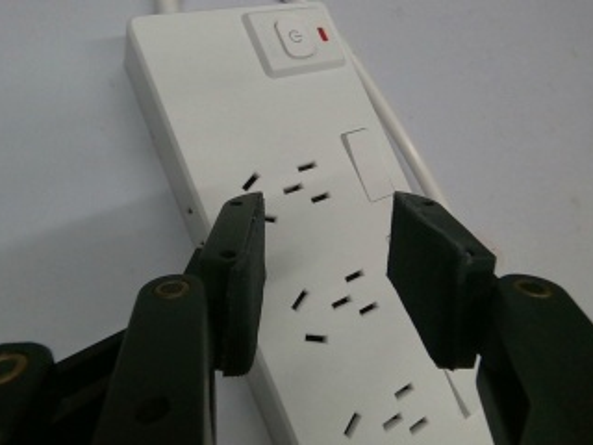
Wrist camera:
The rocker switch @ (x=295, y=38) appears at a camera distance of 16.1 cm.
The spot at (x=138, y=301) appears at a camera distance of 7.0 cm.
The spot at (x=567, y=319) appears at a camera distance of 6.5 cm.
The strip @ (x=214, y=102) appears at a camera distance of 14.4 cm.
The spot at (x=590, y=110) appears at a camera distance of 27.4 cm.
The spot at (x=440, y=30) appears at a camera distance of 23.2 cm.
